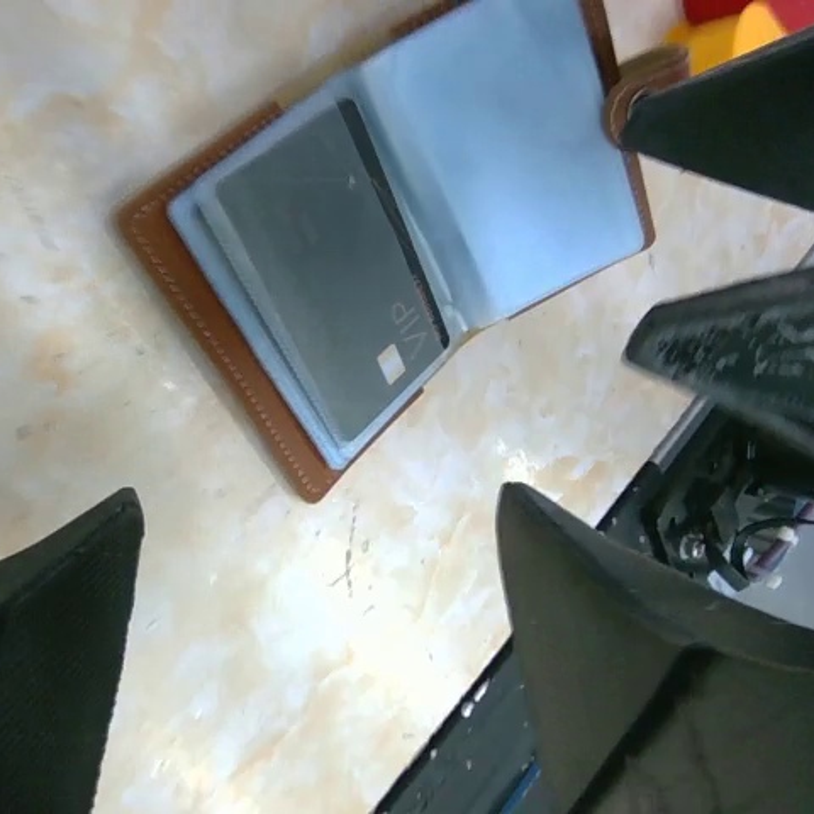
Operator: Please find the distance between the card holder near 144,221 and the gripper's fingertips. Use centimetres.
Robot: About 8.6cm.
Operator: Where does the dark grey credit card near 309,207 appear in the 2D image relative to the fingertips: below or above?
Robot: Above.
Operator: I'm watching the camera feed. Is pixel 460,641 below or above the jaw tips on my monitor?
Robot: Below.
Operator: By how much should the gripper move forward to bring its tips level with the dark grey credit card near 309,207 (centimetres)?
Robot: About 8.9cm.
